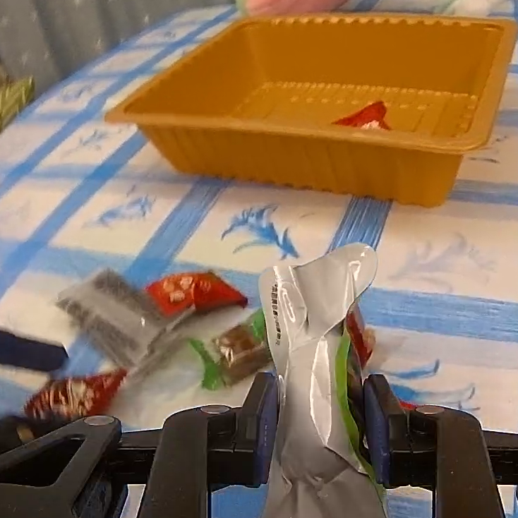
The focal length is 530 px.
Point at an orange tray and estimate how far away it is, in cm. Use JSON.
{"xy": [452, 79], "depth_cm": 42.2}
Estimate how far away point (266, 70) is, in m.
0.492
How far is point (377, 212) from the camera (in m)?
0.327
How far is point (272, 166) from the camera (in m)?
0.348
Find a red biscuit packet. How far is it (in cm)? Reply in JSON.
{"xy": [197, 293], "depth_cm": 26.3}
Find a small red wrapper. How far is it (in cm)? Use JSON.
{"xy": [68, 397], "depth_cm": 22.4}
